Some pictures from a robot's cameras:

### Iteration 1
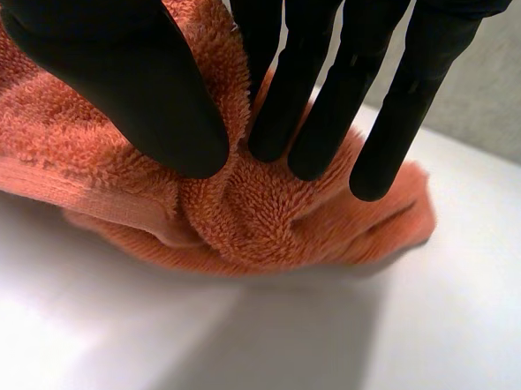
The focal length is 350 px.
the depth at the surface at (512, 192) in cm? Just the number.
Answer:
39.7

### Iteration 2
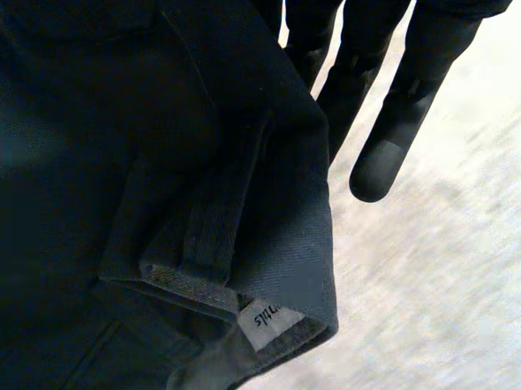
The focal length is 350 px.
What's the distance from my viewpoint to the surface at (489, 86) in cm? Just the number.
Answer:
58.4

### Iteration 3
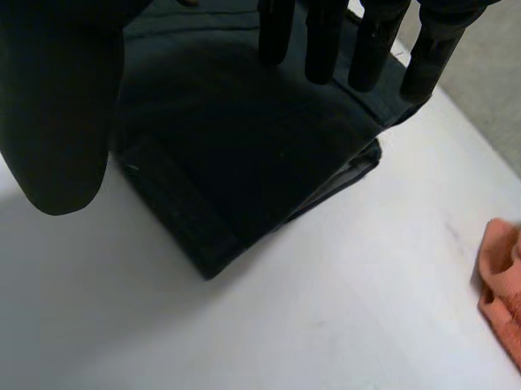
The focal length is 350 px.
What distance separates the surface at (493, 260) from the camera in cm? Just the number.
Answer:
29.0
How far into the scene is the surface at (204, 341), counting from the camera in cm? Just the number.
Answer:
13.1
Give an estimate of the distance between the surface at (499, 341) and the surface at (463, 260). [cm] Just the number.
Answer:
6.4
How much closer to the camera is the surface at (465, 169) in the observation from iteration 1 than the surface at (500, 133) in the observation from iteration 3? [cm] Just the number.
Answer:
15.3

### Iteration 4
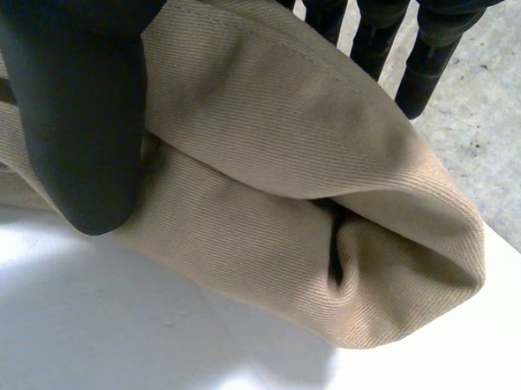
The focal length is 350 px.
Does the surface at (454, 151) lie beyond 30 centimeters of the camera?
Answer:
yes

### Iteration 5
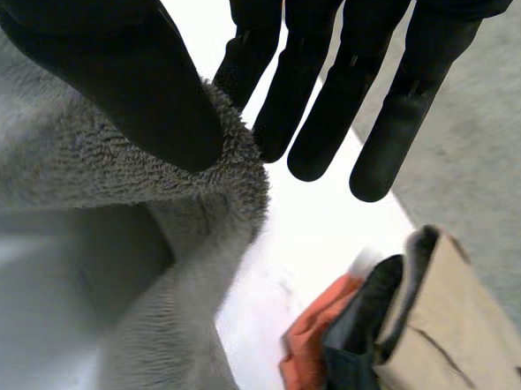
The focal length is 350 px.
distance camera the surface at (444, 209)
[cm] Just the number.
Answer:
61.0

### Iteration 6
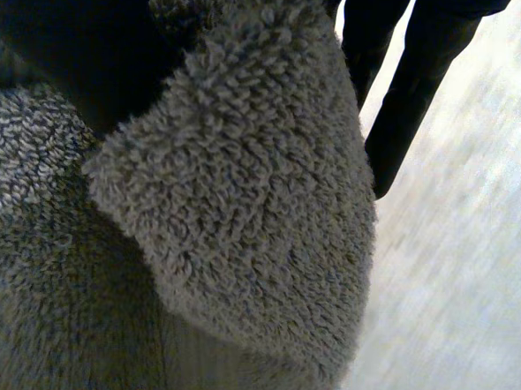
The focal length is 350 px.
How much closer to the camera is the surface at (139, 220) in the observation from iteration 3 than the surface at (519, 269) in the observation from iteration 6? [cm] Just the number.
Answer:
33.4
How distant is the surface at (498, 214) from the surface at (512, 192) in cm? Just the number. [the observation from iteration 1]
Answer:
10.0
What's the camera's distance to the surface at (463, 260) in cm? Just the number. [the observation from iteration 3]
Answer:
28.6
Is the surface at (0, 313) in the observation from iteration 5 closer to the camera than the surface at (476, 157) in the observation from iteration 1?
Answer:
yes
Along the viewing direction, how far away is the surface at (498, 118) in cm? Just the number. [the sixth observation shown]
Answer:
52.2
